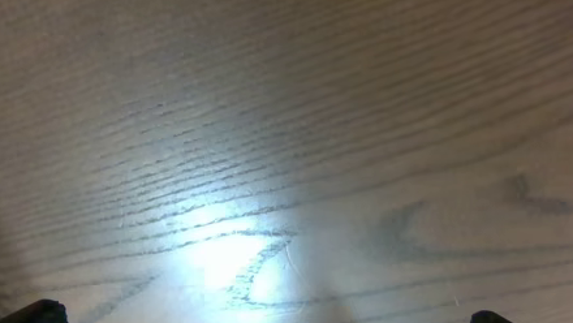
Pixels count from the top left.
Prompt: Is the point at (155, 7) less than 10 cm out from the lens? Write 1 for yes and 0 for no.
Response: 0

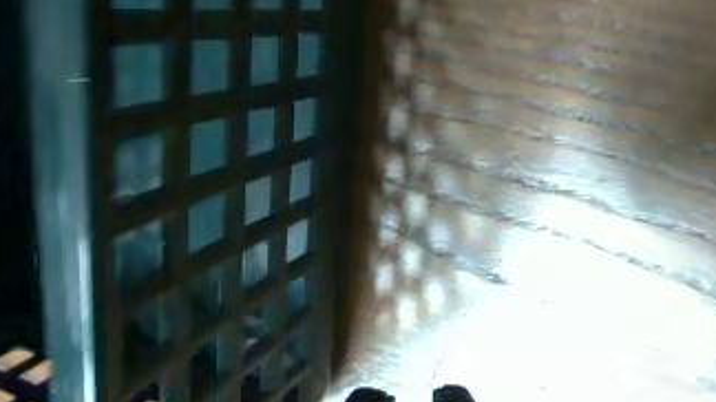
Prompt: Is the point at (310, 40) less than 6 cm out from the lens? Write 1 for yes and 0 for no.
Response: 0

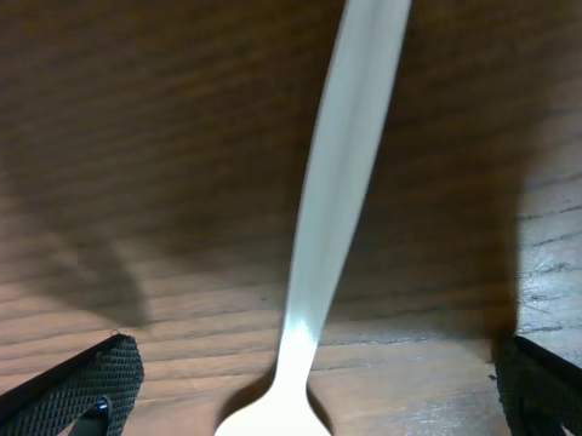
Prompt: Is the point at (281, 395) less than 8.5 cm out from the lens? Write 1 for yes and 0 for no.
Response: 0

